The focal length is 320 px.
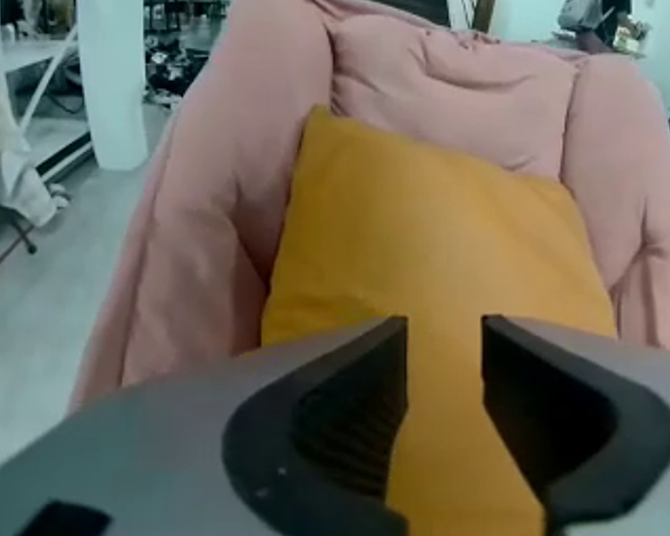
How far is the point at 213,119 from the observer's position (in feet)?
0.912

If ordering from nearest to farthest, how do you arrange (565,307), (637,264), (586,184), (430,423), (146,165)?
(430,423) < (565,307) < (637,264) < (586,184) < (146,165)

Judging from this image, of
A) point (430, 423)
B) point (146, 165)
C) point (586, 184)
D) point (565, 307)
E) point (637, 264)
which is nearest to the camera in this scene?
point (430, 423)

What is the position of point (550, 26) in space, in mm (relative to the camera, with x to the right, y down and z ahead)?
(2489, -2808, 2453)

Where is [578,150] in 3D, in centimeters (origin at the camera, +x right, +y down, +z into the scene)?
(34.1, -15.0, 34.2)

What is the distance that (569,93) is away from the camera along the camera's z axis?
1.074ft

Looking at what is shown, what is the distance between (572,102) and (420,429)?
0.467 meters

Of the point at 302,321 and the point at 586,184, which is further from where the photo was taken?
the point at 586,184

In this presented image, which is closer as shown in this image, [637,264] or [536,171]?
[637,264]

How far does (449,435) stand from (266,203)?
24.3 centimetres

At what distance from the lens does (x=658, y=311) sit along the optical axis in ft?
0.831

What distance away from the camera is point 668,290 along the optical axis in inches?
9.79

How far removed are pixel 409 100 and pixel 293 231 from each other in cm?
20.7

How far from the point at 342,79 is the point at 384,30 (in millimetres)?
83

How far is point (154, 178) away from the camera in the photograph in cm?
26.6

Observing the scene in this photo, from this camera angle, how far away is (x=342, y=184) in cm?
26.5

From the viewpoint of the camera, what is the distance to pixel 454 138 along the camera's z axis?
0.342m

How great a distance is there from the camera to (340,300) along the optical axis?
221 millimetres

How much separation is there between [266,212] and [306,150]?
7.0 cm

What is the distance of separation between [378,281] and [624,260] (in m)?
0.342

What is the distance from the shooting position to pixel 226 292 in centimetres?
27.8

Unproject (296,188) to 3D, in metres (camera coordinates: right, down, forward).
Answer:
(-0.038, -0.072, 0.301)

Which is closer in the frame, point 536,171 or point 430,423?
point 430,423
